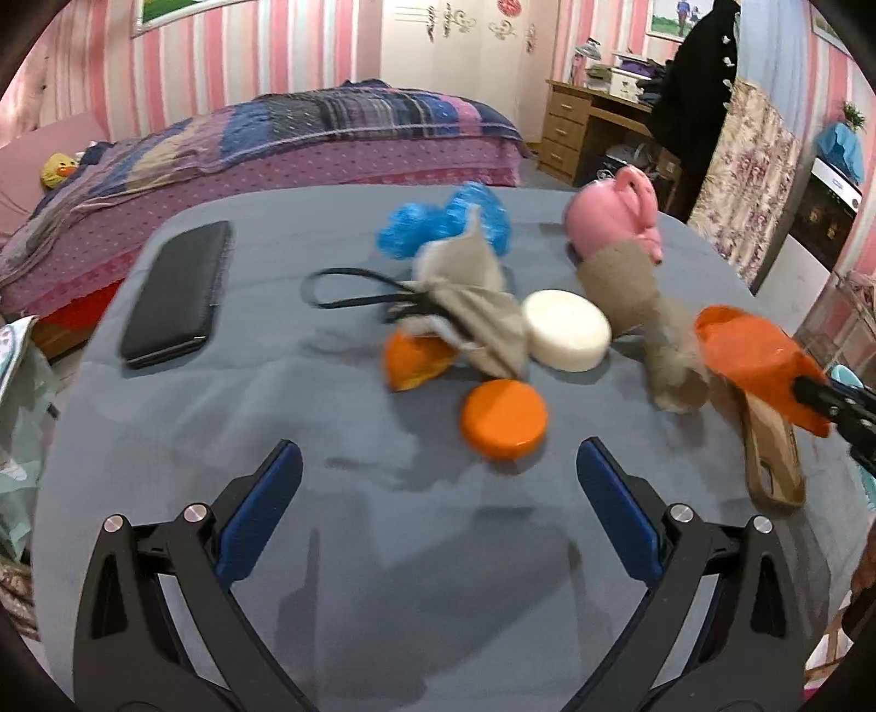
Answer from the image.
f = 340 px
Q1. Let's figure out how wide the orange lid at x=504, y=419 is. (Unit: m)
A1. about 0.042 meters

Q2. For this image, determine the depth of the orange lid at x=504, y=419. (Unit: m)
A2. about 0.149 meters

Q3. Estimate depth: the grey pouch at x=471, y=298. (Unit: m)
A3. about 0.145 meters

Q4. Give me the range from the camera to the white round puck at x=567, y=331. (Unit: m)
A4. about 0.184 meters

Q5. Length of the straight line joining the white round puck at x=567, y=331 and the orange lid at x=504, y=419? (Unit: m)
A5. about 0.070 meters

